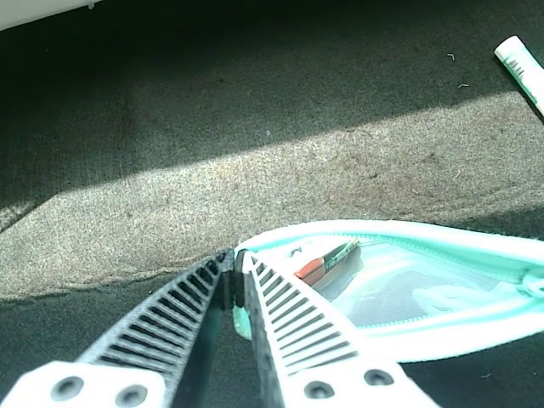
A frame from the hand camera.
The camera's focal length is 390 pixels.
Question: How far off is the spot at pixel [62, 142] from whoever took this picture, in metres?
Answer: about 0.311 metres

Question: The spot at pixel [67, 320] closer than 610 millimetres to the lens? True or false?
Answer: true

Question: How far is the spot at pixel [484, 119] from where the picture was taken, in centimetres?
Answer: about 27.8 centimetres

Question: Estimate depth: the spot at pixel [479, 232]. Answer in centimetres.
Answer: about 27.6 centimetres

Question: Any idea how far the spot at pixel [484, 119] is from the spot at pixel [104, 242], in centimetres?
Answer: about 29.7 centimetres

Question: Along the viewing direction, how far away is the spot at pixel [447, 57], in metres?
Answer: about 0.281 metres

